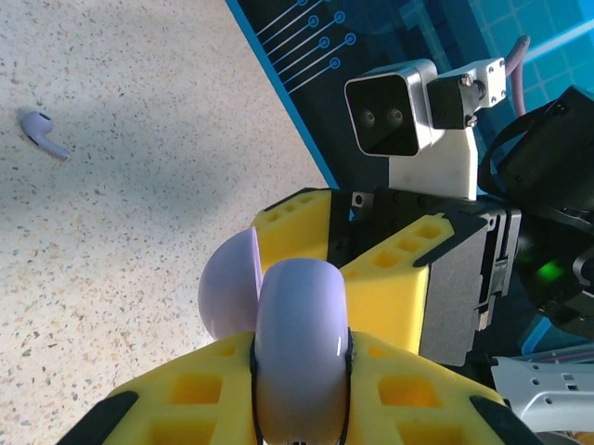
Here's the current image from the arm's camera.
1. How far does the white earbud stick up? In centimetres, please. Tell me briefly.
As it sits, the white earbud is 1.6 cm tall.
